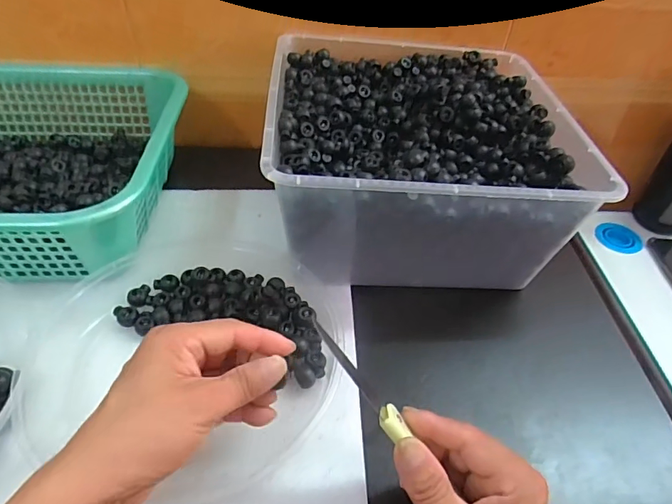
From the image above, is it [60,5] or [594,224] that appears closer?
[60,5]

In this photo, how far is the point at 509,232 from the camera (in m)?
0.406

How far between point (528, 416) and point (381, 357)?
130 millimetres

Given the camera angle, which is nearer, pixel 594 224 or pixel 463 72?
pixel 463 72

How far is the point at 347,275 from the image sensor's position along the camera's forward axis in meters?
0.467

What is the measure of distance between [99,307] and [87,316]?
0.012 metres

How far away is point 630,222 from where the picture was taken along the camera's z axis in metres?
0.715

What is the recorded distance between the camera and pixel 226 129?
628 mm

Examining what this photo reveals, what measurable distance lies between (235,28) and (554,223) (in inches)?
16.72

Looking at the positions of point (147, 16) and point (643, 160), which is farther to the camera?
point (643, 160)

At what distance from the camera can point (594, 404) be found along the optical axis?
1.296ft

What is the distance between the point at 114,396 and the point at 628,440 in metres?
0.383

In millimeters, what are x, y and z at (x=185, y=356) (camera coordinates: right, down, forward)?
(-88, 61, 276)

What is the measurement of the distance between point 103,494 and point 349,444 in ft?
0.554

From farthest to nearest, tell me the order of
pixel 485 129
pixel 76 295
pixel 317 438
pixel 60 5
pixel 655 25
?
pixel 655 25 → pixel 60 5 → pixel 485 129 → pixel 76 295 → pixel 317 438

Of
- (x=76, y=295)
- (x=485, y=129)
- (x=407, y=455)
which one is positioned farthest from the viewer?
(x=485, y=129)

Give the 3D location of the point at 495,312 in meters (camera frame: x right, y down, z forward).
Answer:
(0.168, 0.063, 0.484)

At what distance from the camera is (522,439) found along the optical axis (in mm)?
363

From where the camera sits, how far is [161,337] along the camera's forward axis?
277 millimetres

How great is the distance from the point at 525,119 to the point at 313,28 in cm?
27.1

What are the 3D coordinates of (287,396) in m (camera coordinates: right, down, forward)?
(-0.038, 0.114, 0.368)

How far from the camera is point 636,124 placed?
71.4cm

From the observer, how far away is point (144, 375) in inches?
10.29
